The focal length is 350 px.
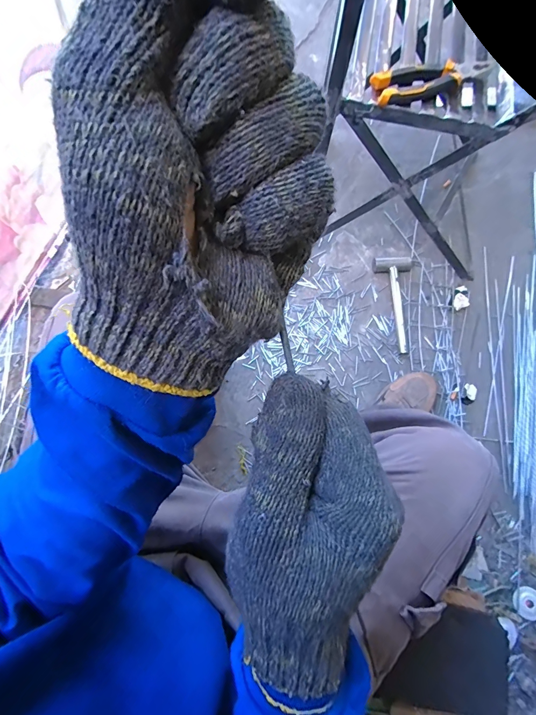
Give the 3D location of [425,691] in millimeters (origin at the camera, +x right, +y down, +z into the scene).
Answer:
(211, 448, 465)

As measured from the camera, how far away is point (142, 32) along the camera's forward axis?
0.088 metres

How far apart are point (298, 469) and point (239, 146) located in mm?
122

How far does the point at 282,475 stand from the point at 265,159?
0.118 metres

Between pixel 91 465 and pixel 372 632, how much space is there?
307 mm

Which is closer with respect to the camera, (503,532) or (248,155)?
(248,155)

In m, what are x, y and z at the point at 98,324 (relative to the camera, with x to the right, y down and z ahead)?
(-0.060, -0.011, 0.122)

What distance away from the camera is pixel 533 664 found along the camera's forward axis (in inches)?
27.69

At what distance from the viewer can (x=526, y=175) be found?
0.980 m

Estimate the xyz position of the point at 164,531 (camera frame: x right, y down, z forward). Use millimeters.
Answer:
(-105, 177, 354)

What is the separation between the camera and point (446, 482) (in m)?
0.330

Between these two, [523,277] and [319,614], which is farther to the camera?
[523,277]

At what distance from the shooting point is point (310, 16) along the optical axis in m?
1.155

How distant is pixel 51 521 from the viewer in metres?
0.186

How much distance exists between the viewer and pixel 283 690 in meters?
0.158

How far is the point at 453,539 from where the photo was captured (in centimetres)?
32.6

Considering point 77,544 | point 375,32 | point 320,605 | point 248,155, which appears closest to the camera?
point 248,155

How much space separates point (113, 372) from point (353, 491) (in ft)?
0.357

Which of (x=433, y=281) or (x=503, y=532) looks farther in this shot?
(x=433, y=281)

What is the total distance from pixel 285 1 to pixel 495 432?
1429mm

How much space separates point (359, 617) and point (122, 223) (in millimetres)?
370

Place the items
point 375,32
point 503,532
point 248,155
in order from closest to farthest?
1. point 248,155
2. point 375,32
3. point 503,532

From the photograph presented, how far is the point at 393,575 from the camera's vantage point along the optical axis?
319 millimetres
